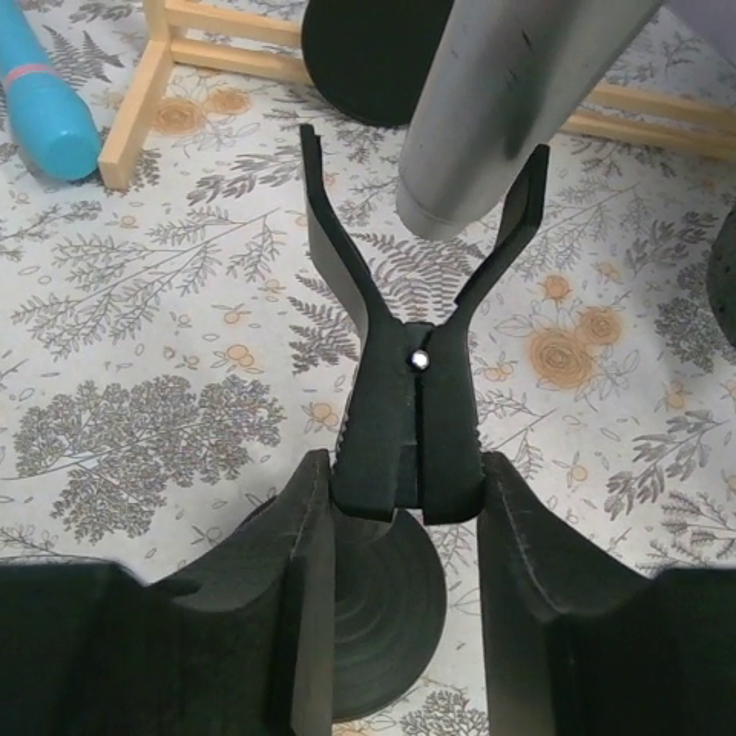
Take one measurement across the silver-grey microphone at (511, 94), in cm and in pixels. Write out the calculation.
Physical size ≈ 3.1 cm
Edge pixels: (443, 38), (557, 131)
Size in pixels = √((557 − 443)² + (131 − 38)²) = 147 px
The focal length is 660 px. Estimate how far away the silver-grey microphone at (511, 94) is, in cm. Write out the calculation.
Depth = focal length × physical size / size in pixels = 660 × 3.1 / 147 = 13.9 cm
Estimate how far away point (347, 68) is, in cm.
45.3
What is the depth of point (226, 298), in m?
0.390
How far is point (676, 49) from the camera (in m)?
0.625
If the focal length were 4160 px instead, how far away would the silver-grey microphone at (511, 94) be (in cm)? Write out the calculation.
Depth = focal length × physical size / size in pixels = 4160 × 3.1 / 147 = 87.7 cm
